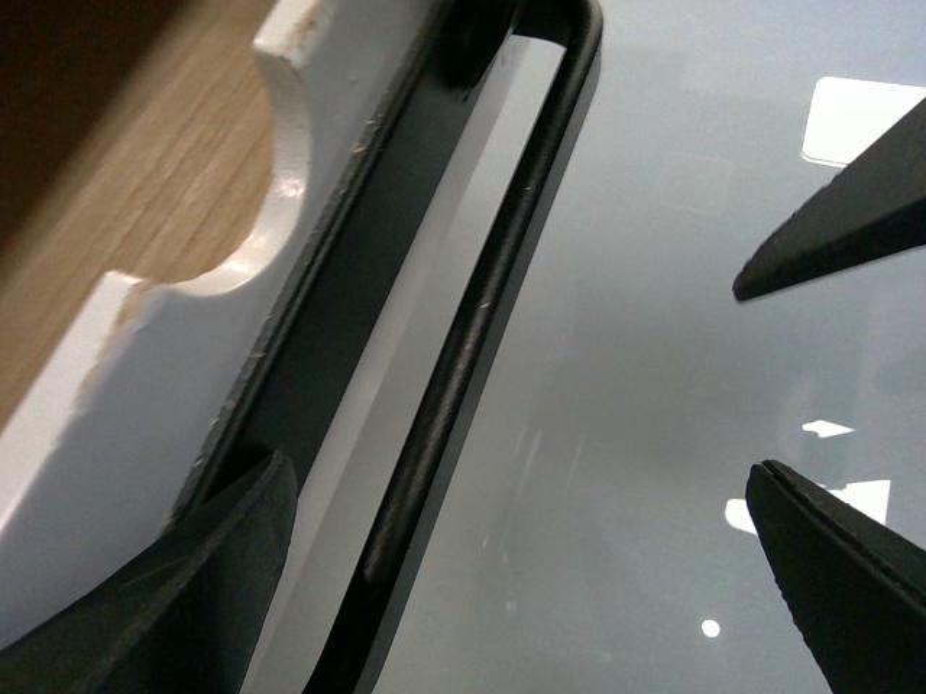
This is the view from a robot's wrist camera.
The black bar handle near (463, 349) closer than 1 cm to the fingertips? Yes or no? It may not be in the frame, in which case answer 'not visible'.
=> no
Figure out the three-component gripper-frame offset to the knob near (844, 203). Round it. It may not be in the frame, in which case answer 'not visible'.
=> not visible
